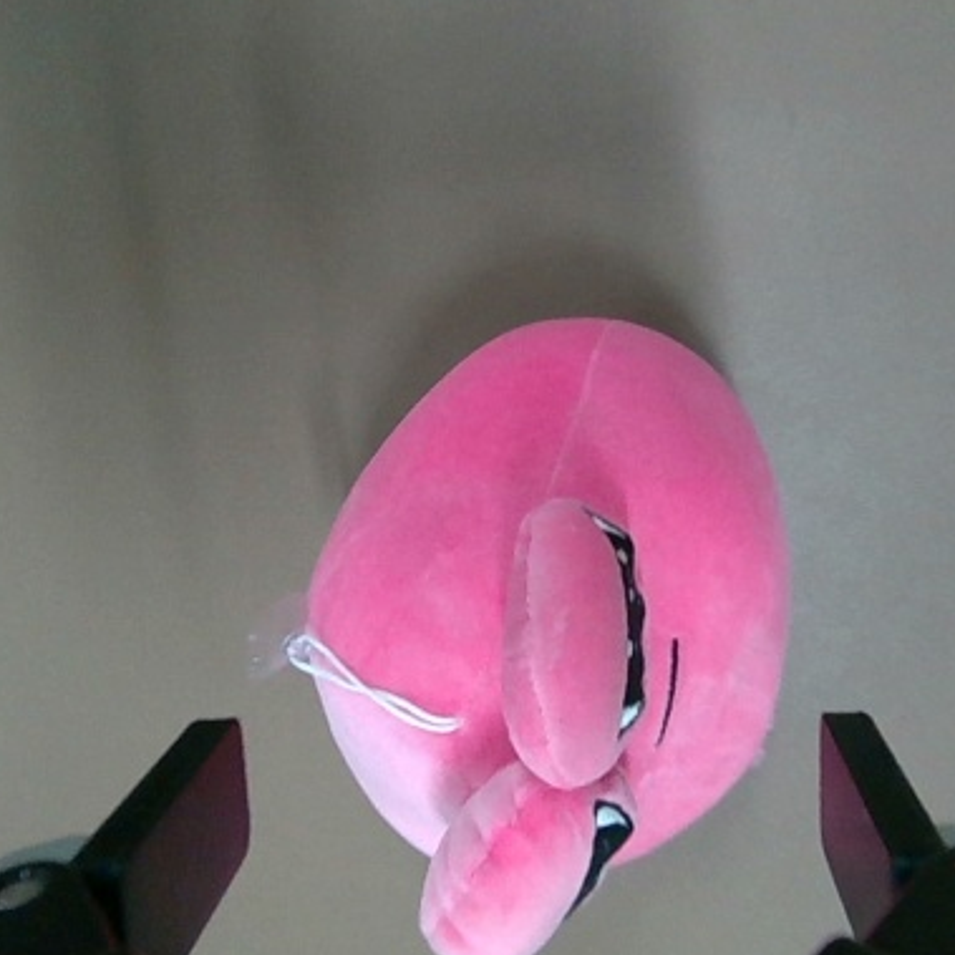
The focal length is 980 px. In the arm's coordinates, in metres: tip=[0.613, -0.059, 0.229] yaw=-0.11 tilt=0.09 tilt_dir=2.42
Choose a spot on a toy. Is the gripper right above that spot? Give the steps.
Toy: pixel (545, 643)
Going straight down, the gripper lands at: (562, 639)
Gap right in the image ≈ -0.004 m
Gap up in the image ≈ 0.000 m
Image right, in the arm's axes = (cos(yaw), sin(yaw)) = (cos(-0.11), sin(-0.11)) = (0.994, -0.110)
Image up, in the arm's axes = (-sin(yaw), cos(yaw)) = (0.110, 0.994)
Move = gap right * image right + gap up * image up = -0.004 * (0.994, -0.110) + 0.000 * (0.110, 0.994) = (-0.004, 0.000) m
Target = tip + move = (0.613, -0.059) + (-0.004, 0.000) = (0.609, -0.059) m
Distance to move = sqrt((-0.004)^2 + 0.000^2) = 0.004 m
Lined up (within 0.02 m)? 0.004 < 0.02, so yes
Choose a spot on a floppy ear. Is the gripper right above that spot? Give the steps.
Floppy ear: pixel (527, 845)
Going straight down, the gripper lands at: (562, 639)
Gap right in the image ≈ -0.010 m
Gap up in the image ≈ -0.051 m
Image right, in the arm's axes = (cos(yaw), sin(yaw)) = (cos(-0.11), sin(-0.11)) = (0.994, -0.110)
Image up, in the arm's axes = (-sin(yaw), cos(yaw)) = (0.110, 0.994)
Move = gap right * image right + gap up * image up = -0.010 * (0.994, -0.110) + (-0.051) * (0.110, 0.994) = (-0.016, -0.050) m
Target = tip + move = (0.613, -0.059) + (-0.016, -0.050) = (0.597, -0.109) m
Distance to move = sqrt((-0.016)^2 + (-0.050)^2) = 0.052 m
Lined up (within 0.02 m)? 0.052 >= 0.02, so no
